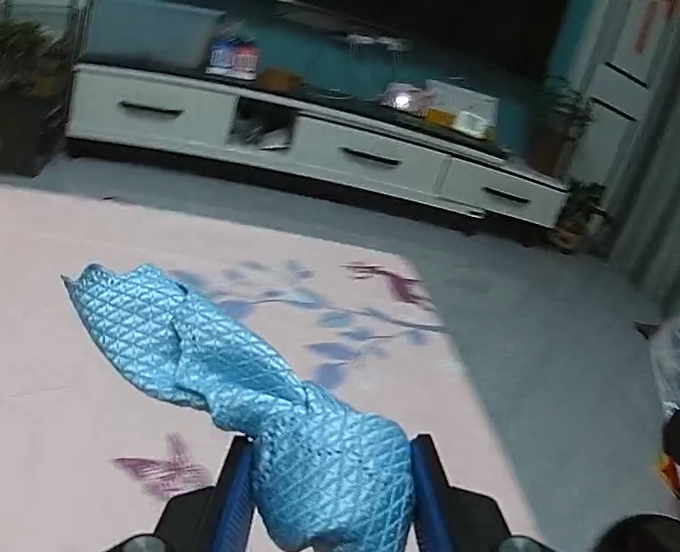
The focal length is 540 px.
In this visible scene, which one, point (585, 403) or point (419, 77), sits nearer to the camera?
point (585, 403)

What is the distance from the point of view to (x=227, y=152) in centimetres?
186.1

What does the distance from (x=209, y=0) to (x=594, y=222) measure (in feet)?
6.922

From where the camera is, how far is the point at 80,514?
24.4cm

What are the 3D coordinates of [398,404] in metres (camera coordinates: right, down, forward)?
(0.047, 0.102, 0.417)

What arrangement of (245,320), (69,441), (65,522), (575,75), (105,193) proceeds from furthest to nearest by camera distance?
(575,75) > (105,193) > (245,320) > (69,441) > (65,522)

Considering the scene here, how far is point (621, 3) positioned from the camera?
2061 millimetres

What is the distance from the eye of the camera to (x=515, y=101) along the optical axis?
2.236m

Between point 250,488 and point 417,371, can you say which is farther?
point 417,371

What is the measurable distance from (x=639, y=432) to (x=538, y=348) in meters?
0.400

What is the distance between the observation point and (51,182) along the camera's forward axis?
1587mm

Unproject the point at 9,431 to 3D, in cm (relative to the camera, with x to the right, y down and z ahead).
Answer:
(-20.5, 9.3, 27.3)

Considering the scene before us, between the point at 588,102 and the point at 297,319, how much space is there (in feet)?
7.712

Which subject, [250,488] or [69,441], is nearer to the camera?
[250,488]

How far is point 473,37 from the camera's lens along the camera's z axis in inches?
80.66

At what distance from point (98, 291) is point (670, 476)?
1.389 meters

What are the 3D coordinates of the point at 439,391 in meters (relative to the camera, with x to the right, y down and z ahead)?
(0.087, 0.099, 0.447)

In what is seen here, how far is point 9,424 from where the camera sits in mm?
278

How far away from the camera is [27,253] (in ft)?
1.477

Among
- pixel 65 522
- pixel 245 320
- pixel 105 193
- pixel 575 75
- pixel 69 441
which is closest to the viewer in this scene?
pixel 65 522

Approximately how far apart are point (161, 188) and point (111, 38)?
614 mm

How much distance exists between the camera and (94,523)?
242 millimetres

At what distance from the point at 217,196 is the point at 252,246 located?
1.297 meters
